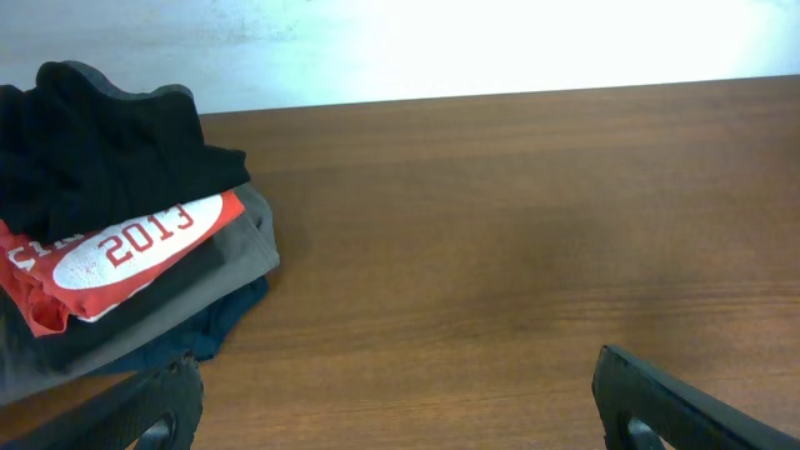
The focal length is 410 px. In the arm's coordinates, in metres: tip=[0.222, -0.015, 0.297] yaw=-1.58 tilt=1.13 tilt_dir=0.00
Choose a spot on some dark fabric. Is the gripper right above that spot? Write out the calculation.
Dark fabric: at (198, 335)
Where the gripper would land: below the image
Error right in the image ≈ -0.201 m
Error up in the image ≈ 0.129 m
Image right, in the arm's axes = (cos(yaw), sin(yaw)) = (cos(-1.58), sin(-1.58)) = (-0.009, -1.000)
Image up, in the arm's axes = (-sin(yaw), cos(yaw)) = (1.000, -0.009)
Move = error right × image right + error up × image up = -0.201 × (-0.009, -1.000) + 0.129 × (1.000, -0.009) = (0.131, 0.200) m
Target = tip + move = (0.222, -0.015) + (0.131, 0.200) = (0.353, 0.185) m
Length of the move = √(0.131² + 0.200²) = 0.239 m
Lined up (within 0.02 m)? 0.239 ≥ 0.02, so no
